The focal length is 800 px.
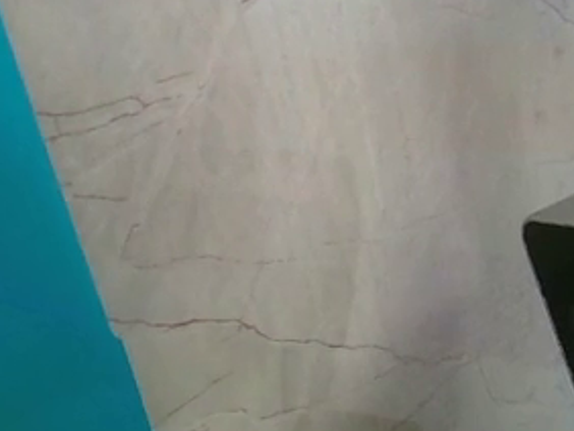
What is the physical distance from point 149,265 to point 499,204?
99mm

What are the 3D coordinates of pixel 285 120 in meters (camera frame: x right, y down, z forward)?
(0.000, -0.014, 0.121)

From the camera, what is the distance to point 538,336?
0.659 feet

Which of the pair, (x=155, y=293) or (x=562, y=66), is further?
(x=562, y=66)

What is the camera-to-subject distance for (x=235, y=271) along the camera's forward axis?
11.5cm

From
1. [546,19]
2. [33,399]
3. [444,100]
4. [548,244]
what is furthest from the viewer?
[546,19]

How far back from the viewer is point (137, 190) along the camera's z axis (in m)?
0.100

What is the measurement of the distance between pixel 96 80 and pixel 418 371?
9.3cm

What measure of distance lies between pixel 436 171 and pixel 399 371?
0.038 metres

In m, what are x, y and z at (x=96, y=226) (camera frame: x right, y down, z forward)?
(-0.023, 0.001, 0.095)

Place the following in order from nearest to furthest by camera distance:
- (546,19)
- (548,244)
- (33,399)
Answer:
(33,399)
(548,244)
(546,19)

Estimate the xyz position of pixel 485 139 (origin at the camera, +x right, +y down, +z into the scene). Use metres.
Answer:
(0.040, -0.016, 0.170)

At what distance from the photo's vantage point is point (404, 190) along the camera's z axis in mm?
148

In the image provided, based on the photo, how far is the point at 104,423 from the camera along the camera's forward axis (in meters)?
0.098

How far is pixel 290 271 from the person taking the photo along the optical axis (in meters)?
0.125

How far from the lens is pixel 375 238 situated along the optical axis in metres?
0.142

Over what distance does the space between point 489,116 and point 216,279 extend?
8.3 centimetres

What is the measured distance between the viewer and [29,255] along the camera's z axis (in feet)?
0.286

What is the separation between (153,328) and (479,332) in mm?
94

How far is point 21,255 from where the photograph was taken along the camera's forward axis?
86 millimetres

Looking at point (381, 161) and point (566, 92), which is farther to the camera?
point (566, 92)

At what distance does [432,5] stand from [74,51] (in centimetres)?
8.0
